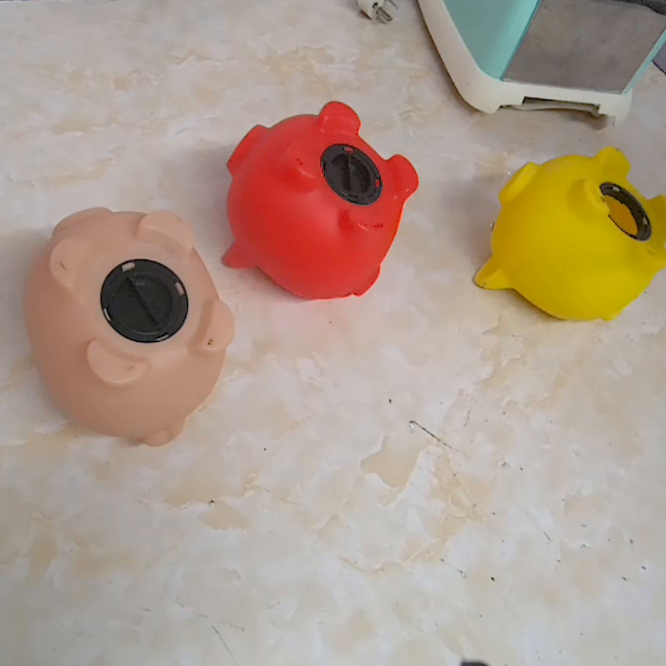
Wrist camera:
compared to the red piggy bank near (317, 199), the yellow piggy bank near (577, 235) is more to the right in this shot.
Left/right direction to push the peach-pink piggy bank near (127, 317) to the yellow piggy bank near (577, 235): right.
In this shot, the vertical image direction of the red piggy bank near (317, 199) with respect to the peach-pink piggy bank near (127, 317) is up.
